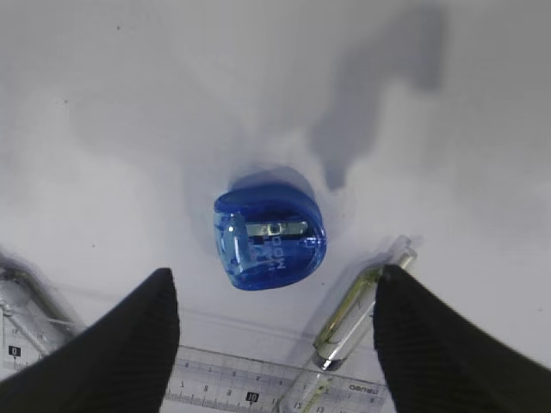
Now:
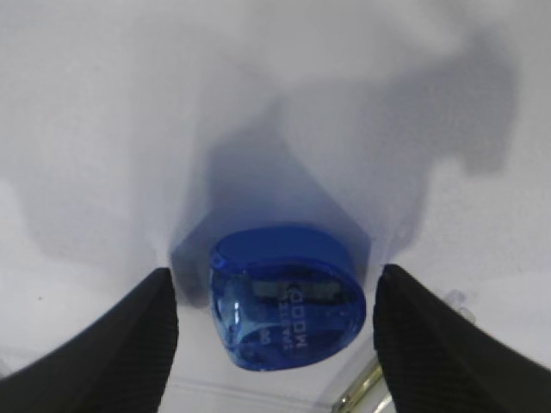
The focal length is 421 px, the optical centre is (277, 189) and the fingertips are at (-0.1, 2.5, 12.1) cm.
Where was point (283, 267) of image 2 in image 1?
[267, 208]
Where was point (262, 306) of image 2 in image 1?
[252, 242]
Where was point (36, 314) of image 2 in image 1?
[90, 258]
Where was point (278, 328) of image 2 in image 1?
[264, 258]
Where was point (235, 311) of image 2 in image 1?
[234, 246]
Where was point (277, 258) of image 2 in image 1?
[262, 204]
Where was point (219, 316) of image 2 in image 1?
[223, 251]
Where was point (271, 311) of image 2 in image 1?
[259, 246]
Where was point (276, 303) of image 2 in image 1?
[263, 240]
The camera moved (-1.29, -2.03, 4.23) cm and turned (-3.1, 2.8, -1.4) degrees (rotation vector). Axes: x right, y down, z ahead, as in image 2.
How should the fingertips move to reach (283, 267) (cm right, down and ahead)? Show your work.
Match in image 1: (267, 208)
Lens distortion: small
With the camera's turn undone = (267, 208) rotated by (3.1, -2.8, 1.4) degrees = (246, 185)
Shift in y = 185 − 267 = -82 px
Pixels from centre = 185 − 189 = -4 px
Depth = (focal length × move down − pixels from centre × move ahead) ÷ shift = (421 × (-2.03) − (-4) × 4.23) ÷ (-82) = (-854.63 − (-16.92)) ÷ (-82) = -837.71 ÷ (-82) = 10.2 cm
Right of the camera = (x − centre x) × depth ÷ focal length = (283 − 277) × 10.2 ÷ 421 = 0.1 cm
Down from the camera = (y − centre y) × depth ÷ focal length = (267 − 189) × 10.2 ÷ 421 = 1.9 cm
Offset = (right, down, depth) − fingertips = (0.1, 1.9, 10.2) − (-0.1, 2.5, 12.1) = (0.2, -0.6, -1.9) cm
Would closing now pinch that exact spot? maybe
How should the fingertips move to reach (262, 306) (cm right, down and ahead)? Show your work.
Match in image 1: (252, 242)
Lens distortion: small
With the camera's turn undone = (252, 242) rotated by (3.1, -2.8, 1.4) degrees = (230, 218)
Shift in y = 218 − 306 = -88 px
Pixels from centre = 218 − 189 = 29 px
Depth = (focal length × move down − pixels from centre × move ahead) ÷ shift = (421 × (-2.03) − 29 × 4.23) ÷ (-88) = (-854.63 − 122.67) ÷ (-88) = -977.3 ÷ (-88) = 11.1 cm
Right of the camera = (x − centre x) × depth ÷ focal length = (262 − 277) × 11.1 ÷ 421 = -0.4 cm
Down from the camera = (y − centre y) × depth ÷ focal length = (306 − 189) × 11.1 ÷ 421 = 3.1 cm
Offset = (right, down, depth) − fingertips = (-0.4, 3.1, 11.1) − (-0.1, 2.5, 12.1) = (-0.3, 0.6, -1.0) cm
Would closing now pinch that exact spot? yes
